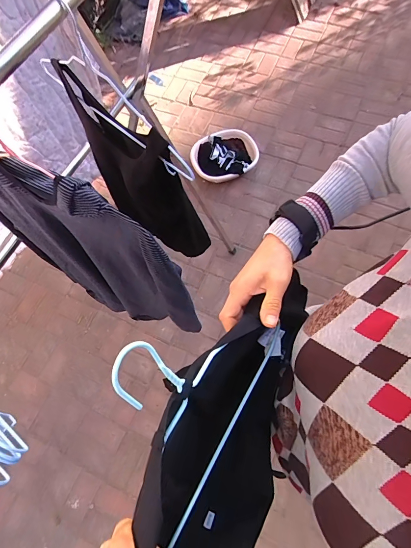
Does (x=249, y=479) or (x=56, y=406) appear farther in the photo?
(x=56, y=406)

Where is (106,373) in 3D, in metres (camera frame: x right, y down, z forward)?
(-0.437, 0.439, 1.415)

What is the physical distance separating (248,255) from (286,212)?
1179mm

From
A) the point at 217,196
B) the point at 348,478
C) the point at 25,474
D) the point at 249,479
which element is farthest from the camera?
the point at 217,196

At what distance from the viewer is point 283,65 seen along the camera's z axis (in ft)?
5.935

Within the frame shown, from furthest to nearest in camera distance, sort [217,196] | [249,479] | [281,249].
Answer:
1. [217,196]
2. [249,479]
3. [281,249]

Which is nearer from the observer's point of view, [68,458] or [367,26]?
[68,458]

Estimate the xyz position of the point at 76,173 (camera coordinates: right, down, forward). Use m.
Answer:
(-0.459, -0.360, 1.148)

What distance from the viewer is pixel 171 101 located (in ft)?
6.173

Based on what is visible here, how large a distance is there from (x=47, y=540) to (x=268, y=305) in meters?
1.451

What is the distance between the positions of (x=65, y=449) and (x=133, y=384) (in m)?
0.364

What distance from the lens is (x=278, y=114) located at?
1758 millimetres

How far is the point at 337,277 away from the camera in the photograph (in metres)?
1.503

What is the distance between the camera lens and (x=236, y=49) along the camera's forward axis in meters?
1.905

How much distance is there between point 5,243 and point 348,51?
6.326 ft

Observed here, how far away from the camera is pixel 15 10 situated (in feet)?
2.530

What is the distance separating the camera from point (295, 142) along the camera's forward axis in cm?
170.0

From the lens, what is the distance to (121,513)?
3.926ft

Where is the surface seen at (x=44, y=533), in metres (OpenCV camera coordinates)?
(-0.609, 0.979, 1.216)

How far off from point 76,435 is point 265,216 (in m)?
1.296

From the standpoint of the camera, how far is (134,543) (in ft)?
0.862

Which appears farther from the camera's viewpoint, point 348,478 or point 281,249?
point 281,249

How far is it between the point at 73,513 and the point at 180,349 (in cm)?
72.9
